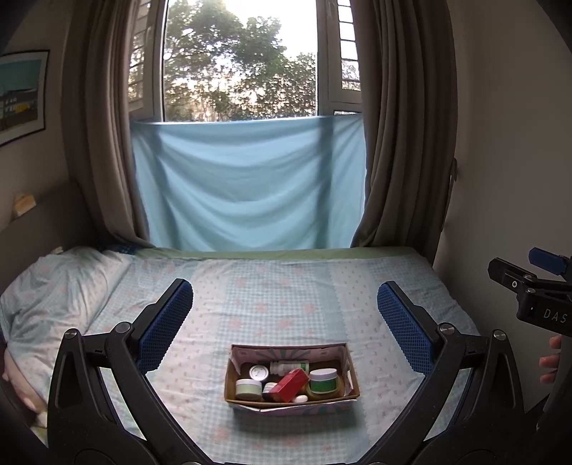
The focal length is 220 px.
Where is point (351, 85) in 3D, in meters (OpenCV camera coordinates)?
(0.333, -0.682, 0.943)

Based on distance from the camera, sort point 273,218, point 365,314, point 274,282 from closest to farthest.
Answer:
point 365,314 < point 274,282 < point 273,218

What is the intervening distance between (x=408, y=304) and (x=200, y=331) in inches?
29.28

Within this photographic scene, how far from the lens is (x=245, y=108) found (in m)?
1.026

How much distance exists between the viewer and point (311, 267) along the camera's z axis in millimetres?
950

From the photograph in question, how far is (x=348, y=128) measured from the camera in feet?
3.387

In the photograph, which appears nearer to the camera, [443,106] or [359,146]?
[443,106]

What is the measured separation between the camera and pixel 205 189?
3.742 feet

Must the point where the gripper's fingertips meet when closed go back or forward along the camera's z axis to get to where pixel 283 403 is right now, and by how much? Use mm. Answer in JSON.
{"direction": "forward", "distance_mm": 236}

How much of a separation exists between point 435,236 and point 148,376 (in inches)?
55.34

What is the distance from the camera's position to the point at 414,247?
1108 millimetres

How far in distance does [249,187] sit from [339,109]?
62.0 cm

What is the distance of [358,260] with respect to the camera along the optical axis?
967 mm

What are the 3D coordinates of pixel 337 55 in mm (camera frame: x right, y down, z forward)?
(256, -832, 871)

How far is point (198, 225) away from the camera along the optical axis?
1230 mm

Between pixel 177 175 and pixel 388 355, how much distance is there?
50.11 inches

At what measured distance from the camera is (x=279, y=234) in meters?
1.270

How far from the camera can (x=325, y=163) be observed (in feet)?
3.631

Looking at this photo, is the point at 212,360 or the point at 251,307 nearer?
the point at 212,360

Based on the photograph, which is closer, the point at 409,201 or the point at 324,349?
the point at 324,349

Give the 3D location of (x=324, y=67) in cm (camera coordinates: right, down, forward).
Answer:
(19.0, -76.3, 90.4)

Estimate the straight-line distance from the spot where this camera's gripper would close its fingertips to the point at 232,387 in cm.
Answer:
50.7

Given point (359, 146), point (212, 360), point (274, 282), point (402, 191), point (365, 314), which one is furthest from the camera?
point (359, 146)

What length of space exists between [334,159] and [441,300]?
0.853m

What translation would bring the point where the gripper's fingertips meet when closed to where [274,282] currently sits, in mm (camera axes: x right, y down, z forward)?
(-50, 223, 740)

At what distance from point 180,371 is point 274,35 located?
1.495 metres

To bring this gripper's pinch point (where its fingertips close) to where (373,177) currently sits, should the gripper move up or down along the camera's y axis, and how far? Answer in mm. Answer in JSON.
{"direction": "up", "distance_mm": 224}
